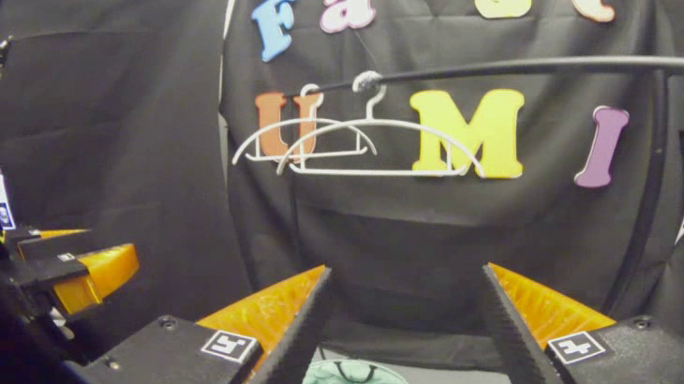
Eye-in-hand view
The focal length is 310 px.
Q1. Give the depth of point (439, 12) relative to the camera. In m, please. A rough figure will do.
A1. 0.76 m

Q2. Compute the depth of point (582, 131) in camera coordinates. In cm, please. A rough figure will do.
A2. 66 cm

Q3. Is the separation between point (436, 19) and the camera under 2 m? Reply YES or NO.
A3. YES

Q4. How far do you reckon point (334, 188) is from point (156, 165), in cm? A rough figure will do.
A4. 81 cm

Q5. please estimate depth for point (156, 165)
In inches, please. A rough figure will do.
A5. 45 in

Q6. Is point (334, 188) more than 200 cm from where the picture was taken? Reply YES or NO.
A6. NO

